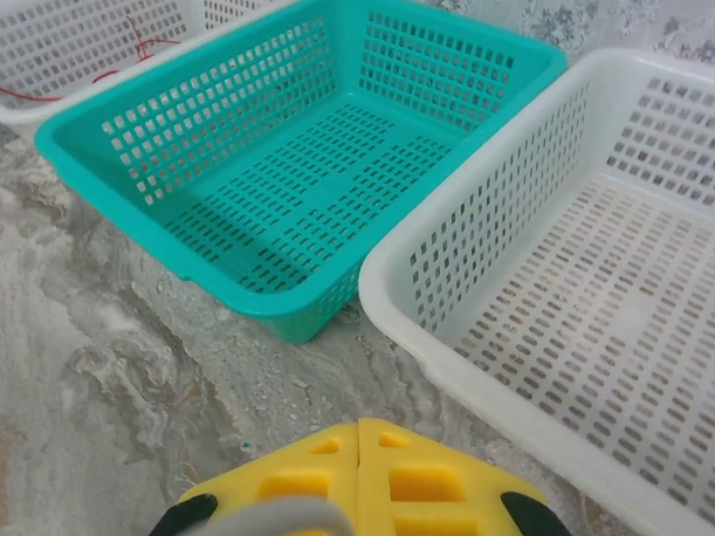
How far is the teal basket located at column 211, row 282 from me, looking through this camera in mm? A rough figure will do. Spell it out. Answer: two hundred thirty-two millimetres
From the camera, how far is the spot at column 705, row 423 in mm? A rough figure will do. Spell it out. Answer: two hundred eighty-one millimetres
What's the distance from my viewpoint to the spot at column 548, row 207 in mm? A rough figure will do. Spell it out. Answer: three hundred ninety-three millimetres
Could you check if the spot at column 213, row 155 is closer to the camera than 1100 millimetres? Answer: yes
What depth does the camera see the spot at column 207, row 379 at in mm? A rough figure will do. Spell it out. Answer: three hundred eleven millimetres
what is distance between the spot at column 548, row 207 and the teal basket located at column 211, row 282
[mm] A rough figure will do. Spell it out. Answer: two hundred ninety-four millimetres
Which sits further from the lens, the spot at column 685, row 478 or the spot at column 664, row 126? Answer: the spot at column 664, row 126
